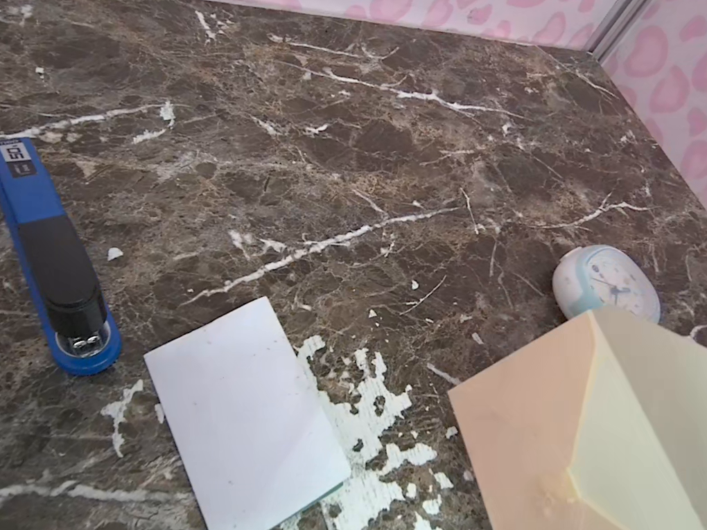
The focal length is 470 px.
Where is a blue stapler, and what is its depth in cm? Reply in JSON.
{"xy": [53, 265], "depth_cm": 24.5}
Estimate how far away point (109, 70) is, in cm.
39.7
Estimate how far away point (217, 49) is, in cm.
45.6
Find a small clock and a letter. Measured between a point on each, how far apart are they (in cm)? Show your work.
Small clock: at (607, 283), depth ~ 44.3 cm
Letter: at (247, 422), depth ~ 28.7 cm
Offset in the image plane ~ 31.4 cm
Depth offset = 44.3 - 28.7 = 15.6 cm
Straight-line distance = sqrt(offset in the image plane**2 + depth offset**2) = sqrt(31.4**2 + 15.6**2) = 35.1 cm
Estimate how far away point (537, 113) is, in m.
0.61
